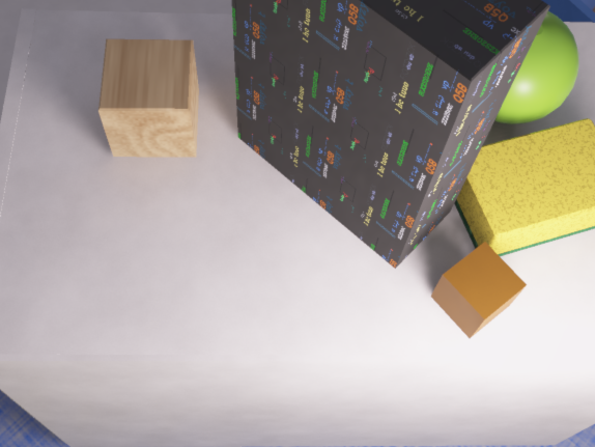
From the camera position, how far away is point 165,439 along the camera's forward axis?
696mm

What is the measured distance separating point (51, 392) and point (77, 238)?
0.388ft

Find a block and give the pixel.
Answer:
(149, 98)

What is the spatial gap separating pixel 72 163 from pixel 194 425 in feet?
0.825

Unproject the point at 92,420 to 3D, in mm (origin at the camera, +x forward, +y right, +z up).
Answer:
(622, -168, -162)

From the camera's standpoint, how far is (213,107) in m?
0.559

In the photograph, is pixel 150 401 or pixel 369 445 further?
pixel 369 445

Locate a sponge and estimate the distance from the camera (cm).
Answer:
(542, 188), 49.5 cm

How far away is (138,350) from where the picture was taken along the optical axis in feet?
1.557

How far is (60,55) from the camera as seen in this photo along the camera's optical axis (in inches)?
22.58

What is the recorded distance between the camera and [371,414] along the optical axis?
614mm

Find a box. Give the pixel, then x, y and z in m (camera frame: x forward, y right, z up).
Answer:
(373,67), at (0.370, 0.037, 0.075)

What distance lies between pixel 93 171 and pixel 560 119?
1.122 ft

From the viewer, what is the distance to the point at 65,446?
727 mm

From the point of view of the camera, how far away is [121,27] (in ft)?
1.929

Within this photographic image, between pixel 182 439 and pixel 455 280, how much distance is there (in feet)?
1.144

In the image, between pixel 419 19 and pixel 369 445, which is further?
pixel 369 445

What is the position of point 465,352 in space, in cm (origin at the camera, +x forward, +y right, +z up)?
(48.3, 10.7, -8.2)

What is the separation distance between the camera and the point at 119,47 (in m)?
0.507
